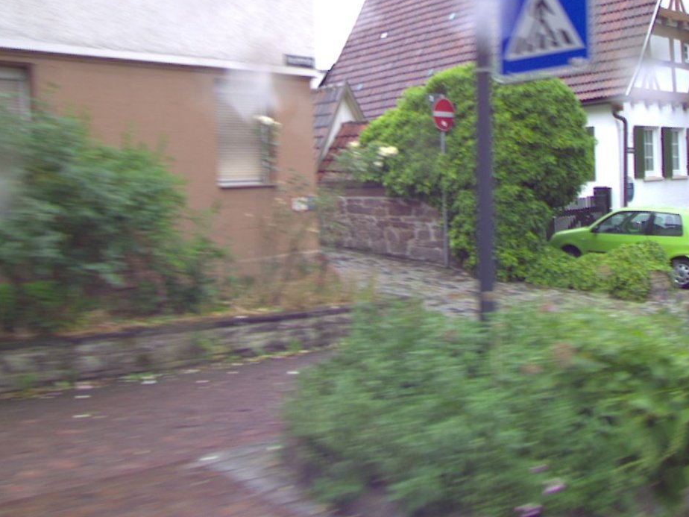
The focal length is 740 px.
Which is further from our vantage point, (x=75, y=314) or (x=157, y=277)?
(x=157, y=277)

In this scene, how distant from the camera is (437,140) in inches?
561

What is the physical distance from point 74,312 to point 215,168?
2904 mm

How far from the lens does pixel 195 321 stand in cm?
703

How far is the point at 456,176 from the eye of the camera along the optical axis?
13.6 meters

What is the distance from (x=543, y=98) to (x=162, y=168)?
8112mm

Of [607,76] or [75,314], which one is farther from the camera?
[607,76]

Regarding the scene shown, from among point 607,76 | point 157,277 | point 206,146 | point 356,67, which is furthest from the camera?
point 356,67

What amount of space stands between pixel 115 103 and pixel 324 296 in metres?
3.12

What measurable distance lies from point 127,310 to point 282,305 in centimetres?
156

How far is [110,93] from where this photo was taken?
26.8ft

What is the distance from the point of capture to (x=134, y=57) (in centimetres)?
828

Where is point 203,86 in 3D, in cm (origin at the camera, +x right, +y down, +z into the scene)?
(-173, -203, 897)

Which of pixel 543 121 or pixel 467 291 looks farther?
pixel 543 121

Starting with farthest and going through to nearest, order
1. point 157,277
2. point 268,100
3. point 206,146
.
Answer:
1. point 268,100
2. point 206,146
3. point 157,277

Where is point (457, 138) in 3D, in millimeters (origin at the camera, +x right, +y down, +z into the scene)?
(2117, -2172, 13752)

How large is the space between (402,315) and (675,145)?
14.6 m

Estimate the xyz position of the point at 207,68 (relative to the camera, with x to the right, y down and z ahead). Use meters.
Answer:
(-1.68, -2.26, 8.99)

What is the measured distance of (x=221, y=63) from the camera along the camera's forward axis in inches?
357

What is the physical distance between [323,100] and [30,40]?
10.8 m

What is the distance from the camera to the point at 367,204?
15768 millimetres

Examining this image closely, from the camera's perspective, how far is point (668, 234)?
46.0ft

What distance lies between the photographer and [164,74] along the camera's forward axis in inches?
339
